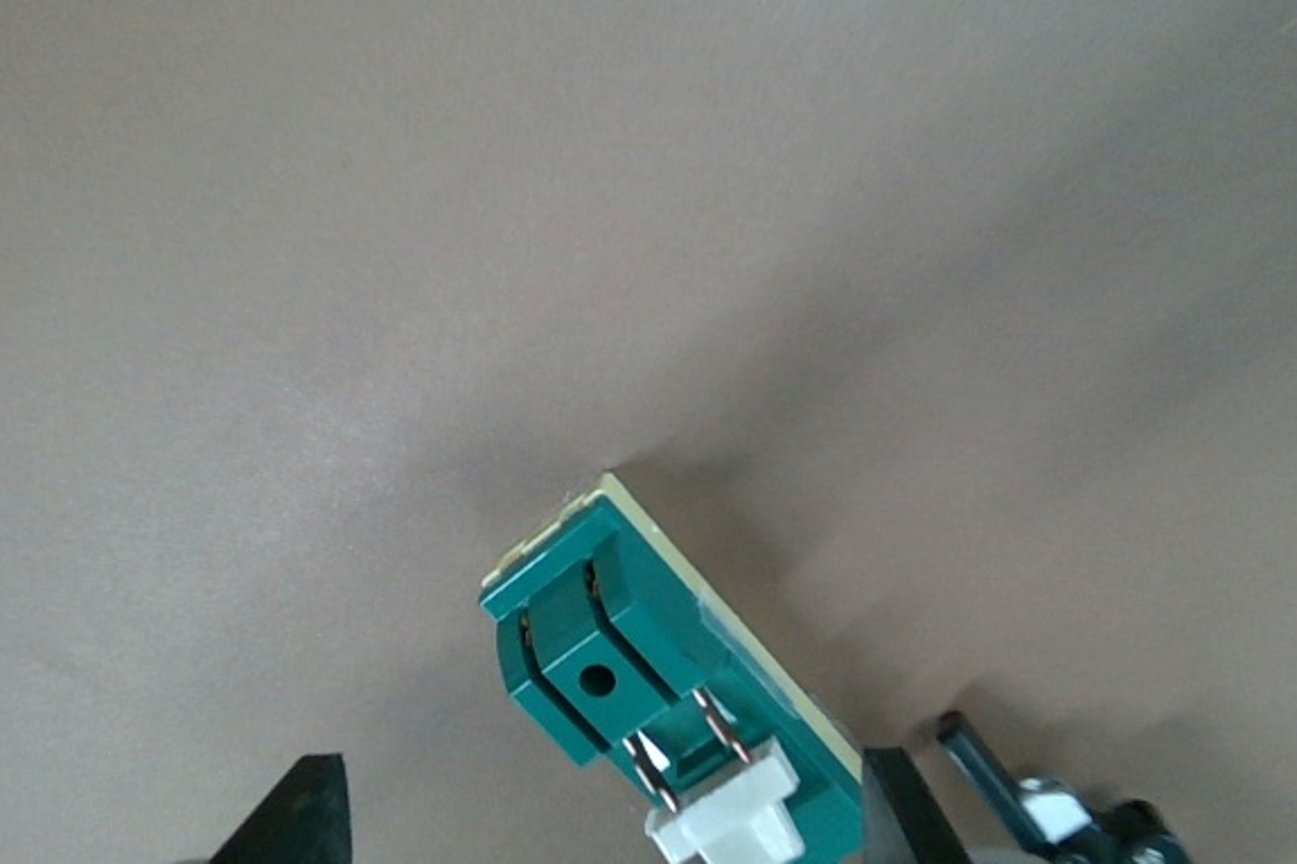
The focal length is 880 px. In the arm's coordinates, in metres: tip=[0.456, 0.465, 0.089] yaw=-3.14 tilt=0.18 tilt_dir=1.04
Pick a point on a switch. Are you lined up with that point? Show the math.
Switch: pixel (653, 693)
Going straight down, the gripper lands at: (632, 657)
Error right in the picture ≈ 0.005 m
Error up in the picture ≈ -0.010 m
Picture right, in the arm's axes = (cos(yaw), sin(yaw)) = (cos(-3.14), sin(-3.14)) = (-1.000, -0.002)
Picture up, in the arm's axes = (-sin(yaw), cos(yaw)) = (0.002, -1.000)
Move = error right · picture right + error up · picture up = 0.005 · (-1.000, -0.002) + (-0.010) · (0.002, -1.000) = (-0.005, 0.010) m
New position = tip + move = (0.456, 0.465) + (-0.005, 0.010) = (0.451, 0.475) m
Length of the move = √((-0.005)² + 0.010²) = 0.011 m
Lined up (within 0.02 m)? 0.011 < 0.02, so yes
